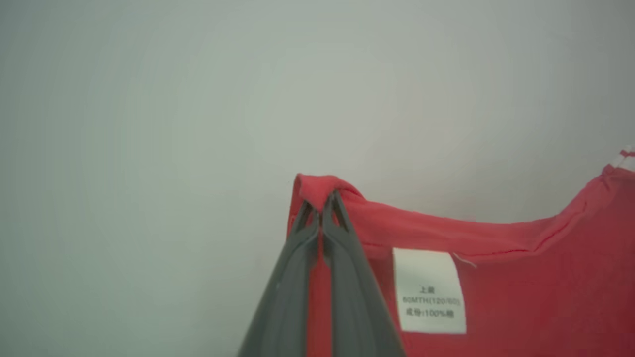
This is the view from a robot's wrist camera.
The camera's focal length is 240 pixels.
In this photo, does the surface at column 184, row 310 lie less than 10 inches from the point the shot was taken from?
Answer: nope
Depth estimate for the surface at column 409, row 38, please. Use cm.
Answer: 37.7 centimeters
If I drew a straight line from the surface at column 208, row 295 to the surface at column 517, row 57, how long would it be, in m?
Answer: 0.659 meters
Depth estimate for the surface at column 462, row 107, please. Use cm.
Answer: 42.4 centimeters
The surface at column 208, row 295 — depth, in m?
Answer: 0.361 meters
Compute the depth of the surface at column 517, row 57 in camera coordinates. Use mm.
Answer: 413 millimeters
